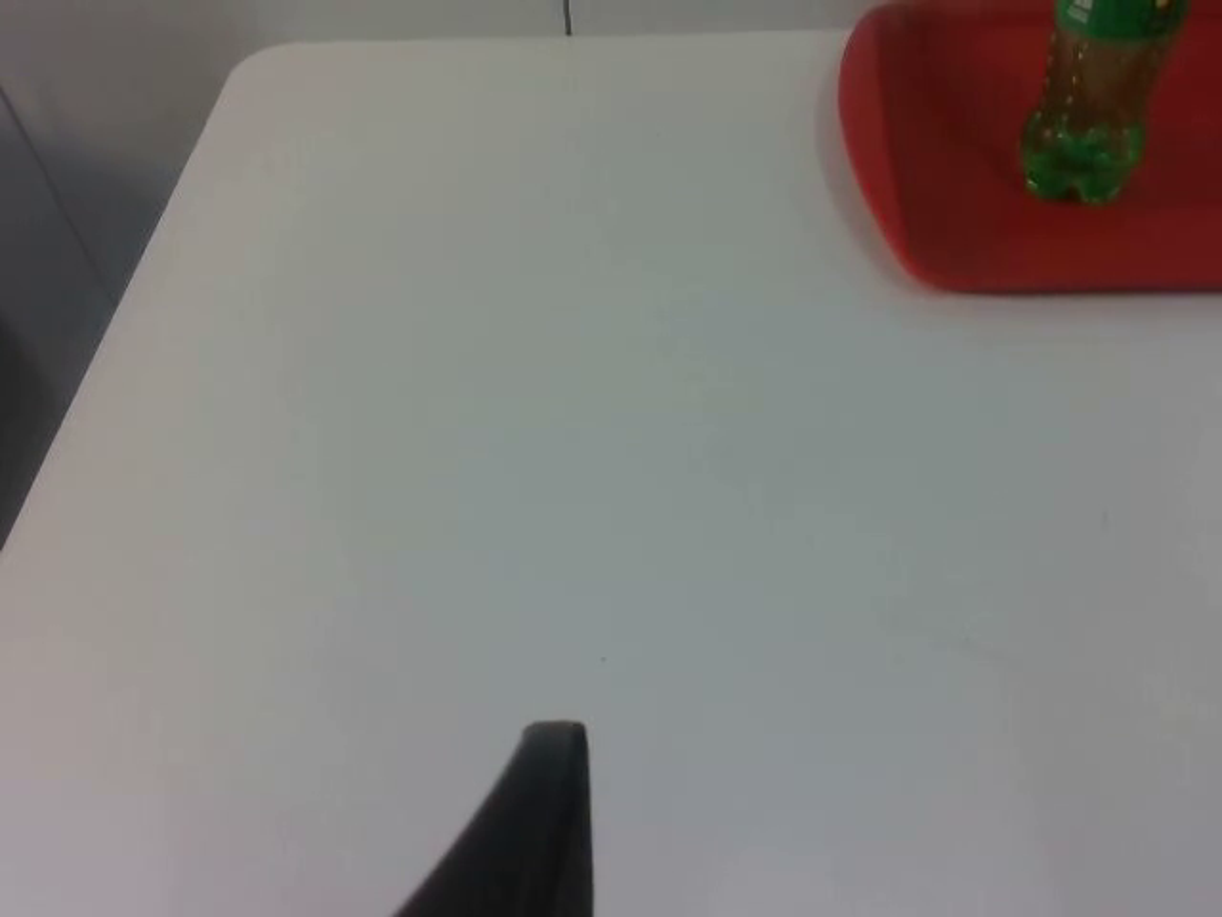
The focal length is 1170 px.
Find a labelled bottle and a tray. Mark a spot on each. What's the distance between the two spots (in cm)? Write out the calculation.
Labelled bottle: pixel (1089, 115), depth ≈ 57.4 cm
Tray: pixel (993, 230), depth ≈ 59.9 cm
Gap in the image plane ≈ 6.3 cm
Depth gap = 59.9 - 57.4 = 2.5 cm
Straight-line distance = sqrt(gap in the image plane^2 + depth gap^2) = sqrt(6.3^2 + 2.5^2) = 6.8 cm
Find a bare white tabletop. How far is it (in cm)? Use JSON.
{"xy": [573, 421], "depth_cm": 53.5}
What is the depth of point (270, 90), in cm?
72.6
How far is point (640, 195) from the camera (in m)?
0.639
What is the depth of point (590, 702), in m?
0.442
